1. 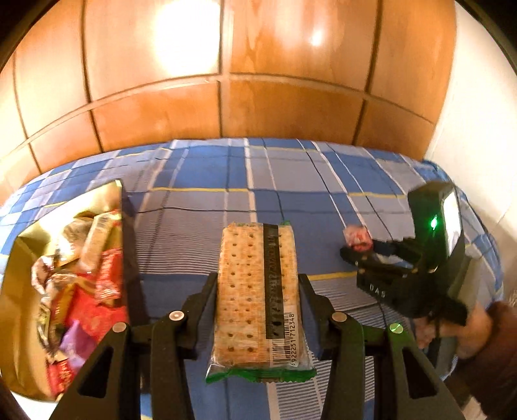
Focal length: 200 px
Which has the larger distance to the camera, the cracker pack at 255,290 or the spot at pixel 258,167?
the spot at pixel 258,167
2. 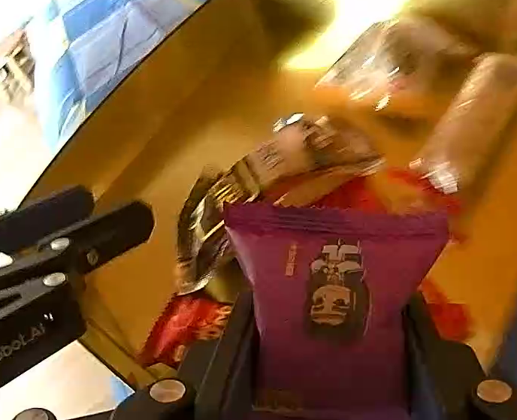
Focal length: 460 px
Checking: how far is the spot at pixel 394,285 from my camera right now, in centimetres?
9.9 centimeters
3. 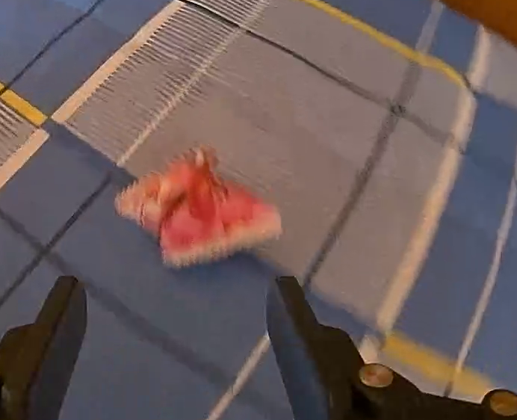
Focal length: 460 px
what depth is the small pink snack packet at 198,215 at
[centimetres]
16.4 centimeters
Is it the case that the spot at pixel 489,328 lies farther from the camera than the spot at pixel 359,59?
no
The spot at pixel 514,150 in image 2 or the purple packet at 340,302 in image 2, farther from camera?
the spot at pixel 514,150 in image 2
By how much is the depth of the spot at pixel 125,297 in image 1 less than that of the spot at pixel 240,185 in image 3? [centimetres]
7.4 centimeters
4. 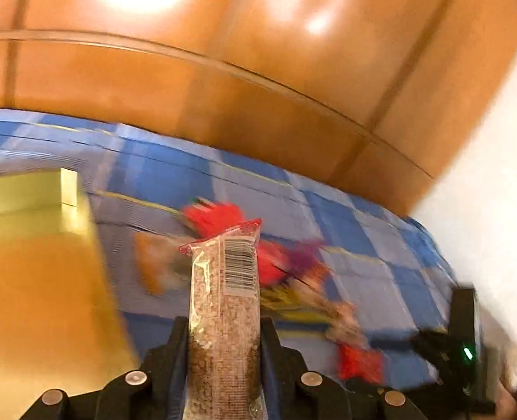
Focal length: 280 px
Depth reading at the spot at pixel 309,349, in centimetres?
28.2 centimeters
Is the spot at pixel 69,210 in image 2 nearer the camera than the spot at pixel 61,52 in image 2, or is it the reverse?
the spot at pixel 69,210 in image 2
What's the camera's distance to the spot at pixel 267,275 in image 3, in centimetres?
18.3 centimeters
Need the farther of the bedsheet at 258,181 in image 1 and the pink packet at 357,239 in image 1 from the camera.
the bedsheet
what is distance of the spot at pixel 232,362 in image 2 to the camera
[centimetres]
8.7 centimeters
